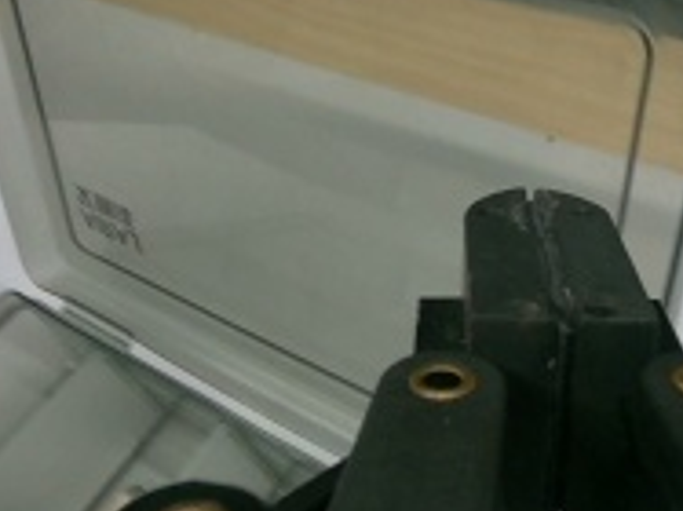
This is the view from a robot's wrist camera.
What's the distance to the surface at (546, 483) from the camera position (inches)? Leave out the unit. 3.2
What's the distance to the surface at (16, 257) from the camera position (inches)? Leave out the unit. 13.2
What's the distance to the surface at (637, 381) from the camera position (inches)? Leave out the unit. 2.8
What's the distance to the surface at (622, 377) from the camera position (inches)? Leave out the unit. 3.0
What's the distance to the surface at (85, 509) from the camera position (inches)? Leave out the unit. 9.9
